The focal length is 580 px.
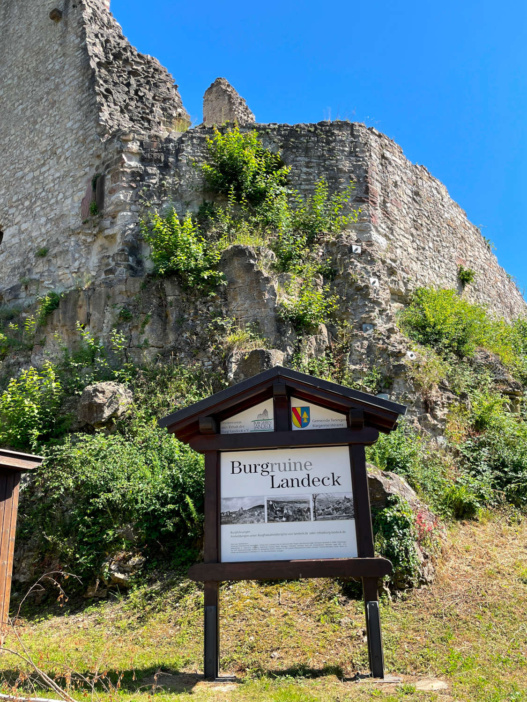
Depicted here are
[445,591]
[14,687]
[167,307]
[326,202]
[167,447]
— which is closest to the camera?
[14,687]

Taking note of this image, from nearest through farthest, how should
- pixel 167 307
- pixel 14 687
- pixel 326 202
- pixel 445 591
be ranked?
pixel 14 687 → pixel 445 591 → pixel 167 307 → pixel 326 202

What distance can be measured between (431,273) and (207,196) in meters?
5.70

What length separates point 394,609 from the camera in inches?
228

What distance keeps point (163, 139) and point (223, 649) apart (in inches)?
388

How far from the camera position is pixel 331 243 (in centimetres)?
1127

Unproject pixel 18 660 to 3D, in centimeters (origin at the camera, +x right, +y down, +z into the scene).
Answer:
(-218, 276, 516)

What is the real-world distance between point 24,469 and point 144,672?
264 centimetres

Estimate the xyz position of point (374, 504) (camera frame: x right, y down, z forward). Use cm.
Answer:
(127, 176, 661)

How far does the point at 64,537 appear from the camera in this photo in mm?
7129

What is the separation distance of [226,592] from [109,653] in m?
1.42

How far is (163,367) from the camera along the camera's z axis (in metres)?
9.55

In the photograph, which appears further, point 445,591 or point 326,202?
point 326,202

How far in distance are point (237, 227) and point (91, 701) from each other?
8534 millimetres

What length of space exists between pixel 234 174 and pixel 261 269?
2.70 metres

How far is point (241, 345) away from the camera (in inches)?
369

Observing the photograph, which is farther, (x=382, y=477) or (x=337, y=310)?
(x=337, y=310)

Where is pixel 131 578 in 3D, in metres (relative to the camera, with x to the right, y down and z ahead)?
(-1.52, 2.63, 6.67)

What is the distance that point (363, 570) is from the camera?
472 centimetres

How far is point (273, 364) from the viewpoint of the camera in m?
8.64

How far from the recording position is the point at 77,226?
464 inches

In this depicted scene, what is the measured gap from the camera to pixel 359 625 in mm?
5570

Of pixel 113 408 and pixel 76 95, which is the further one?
pixel 76 95
